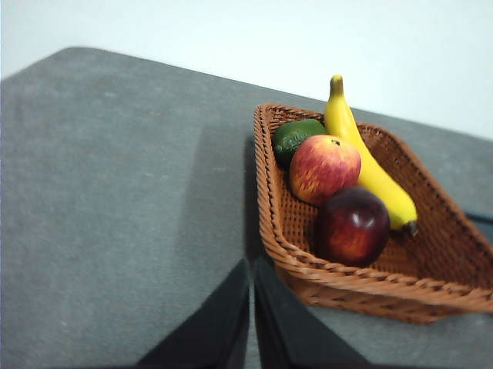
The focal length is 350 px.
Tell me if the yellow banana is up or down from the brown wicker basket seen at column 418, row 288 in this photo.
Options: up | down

up

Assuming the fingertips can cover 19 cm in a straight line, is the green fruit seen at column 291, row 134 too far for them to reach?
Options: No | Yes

Yes

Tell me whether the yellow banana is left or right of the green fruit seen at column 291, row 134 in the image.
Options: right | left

right

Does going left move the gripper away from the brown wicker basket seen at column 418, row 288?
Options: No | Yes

Yes

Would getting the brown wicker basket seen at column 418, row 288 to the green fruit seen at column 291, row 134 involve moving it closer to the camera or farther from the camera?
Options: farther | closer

farther

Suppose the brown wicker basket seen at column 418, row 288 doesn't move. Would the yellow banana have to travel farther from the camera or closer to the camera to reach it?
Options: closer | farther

closer

